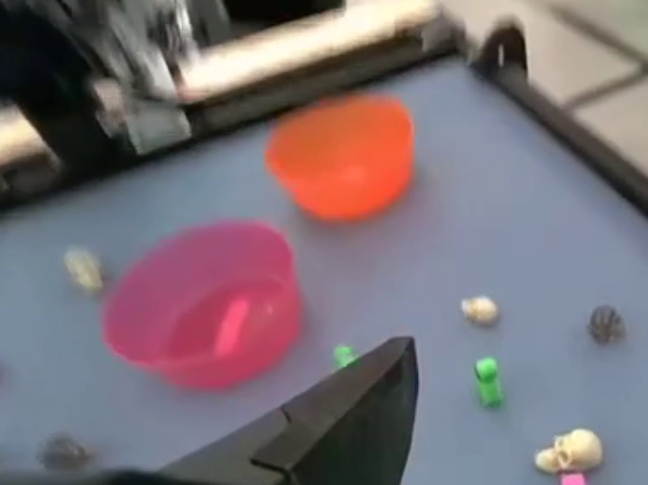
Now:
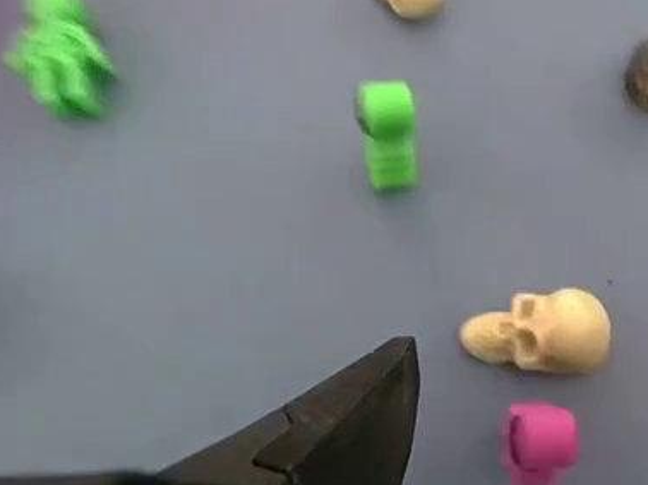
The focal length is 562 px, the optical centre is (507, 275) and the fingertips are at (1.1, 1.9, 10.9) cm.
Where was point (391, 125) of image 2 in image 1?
[489, 376]
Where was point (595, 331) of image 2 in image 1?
[592, 444]
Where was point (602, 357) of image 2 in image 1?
[599, 456]
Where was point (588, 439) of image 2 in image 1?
out of view
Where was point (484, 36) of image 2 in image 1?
[520, 324]
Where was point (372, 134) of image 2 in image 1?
[481, 380]
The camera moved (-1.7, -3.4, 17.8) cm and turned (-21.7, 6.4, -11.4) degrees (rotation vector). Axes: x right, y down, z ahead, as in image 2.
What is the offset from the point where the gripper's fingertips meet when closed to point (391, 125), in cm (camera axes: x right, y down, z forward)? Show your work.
Match in image 1: (489, 376)
Lens distortion: small
Without the rotation = (489, 376) rotated by (21.7, -6.4, 11.4) degrees = (427, 150)
Disparity in x = 427 - 391 = 36 px
Pixels from centre = 427 - 507 = -80 px
Depth = (focal length * move right - pixels from centre * move ahead) / disparity = (562 * (-1.7) - (-80) * 17.8) / 36 = (-955.4 - (-1424)) / 36 = 468.6 / 36 = 13.0 cm
Right of the camera = (x - centre x) * depth / focal length = (391 - 507) * 13.0 / 562 = -2.7 cm
Down from the camera = (y - centre y) * depth / focal length = (125 - 275) * 13.0 / 562 = -3.5 cm
From the fingertips = (right, down, depth) - fingertips = (-2.7, -3.5, 13.0) - (1.1, 1.9, 10.9) = (-3.8, -5.4, 2.1) cm
Between the fingers? no
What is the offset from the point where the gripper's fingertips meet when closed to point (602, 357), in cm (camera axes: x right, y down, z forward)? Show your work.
Match in image 1: (599, 456)
Lens distortion: small
Without the rotation = (599, 456) rotated by (21.7, -6.4, 11.4) degrees = (517, 245)
Disparity in y = 245 - 357 = -112 px
Pixels from centre = 245 - 275 = -30 px
Depth = (focal length * move down - pixels from centre * move ahead) / disparity = (562 * (-3.4) - (-30) * 17.8) / (-112) = (-1910.8 - (-534)) / (-112) = -1376.8 / (-112) = 12.3 cm
Right of the camera = (x - centre x) * depth / focal length = (602 - 507) * 12.3 / 562 = 2.1 cm
Down from the camera = (y - centre y) * depth / focal length = (357 - 275) * 12.3 / 562 = 1.8 cm
From the fingertips = (right, down, depth) - fingertips = (2.1, 1.8, 12.3) - (1.1, 1.9, 10.9) = (1.0, -0.1, 1.4) cm
Between the fingers? maybe
